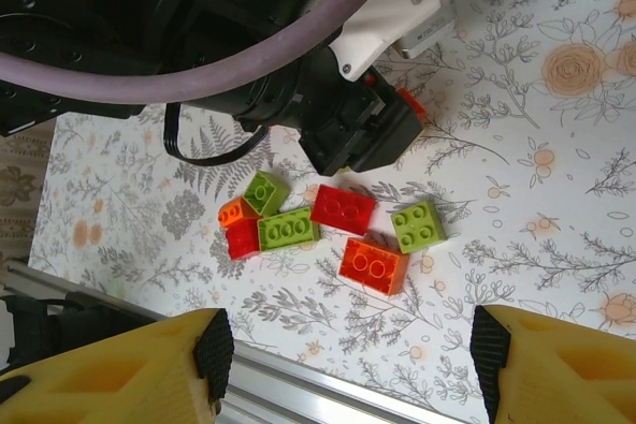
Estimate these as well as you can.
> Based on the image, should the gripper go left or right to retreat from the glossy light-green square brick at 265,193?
Right.
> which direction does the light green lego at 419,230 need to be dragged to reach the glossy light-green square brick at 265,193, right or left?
Left.
